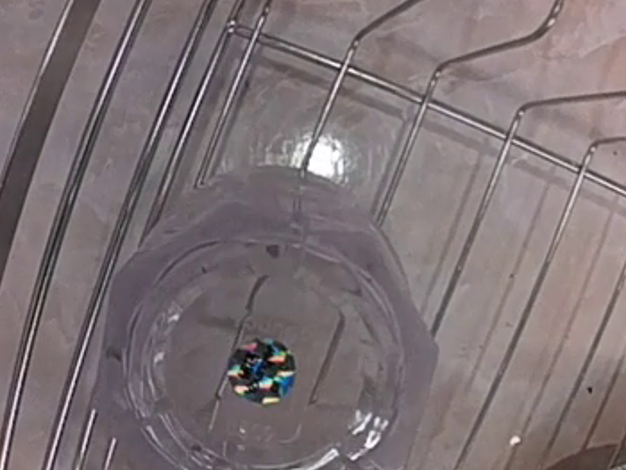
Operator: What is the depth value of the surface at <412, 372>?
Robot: ~12.1 centimetres.
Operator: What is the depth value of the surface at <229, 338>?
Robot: ~11.8 centimetres.
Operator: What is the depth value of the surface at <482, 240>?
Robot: ~23.4 centimetres.
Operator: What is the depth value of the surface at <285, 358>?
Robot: ~11.9 centimetres.
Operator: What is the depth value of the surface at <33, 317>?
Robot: ~23.0 centimetres.
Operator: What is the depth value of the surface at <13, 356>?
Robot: ~23.1 centimetres.
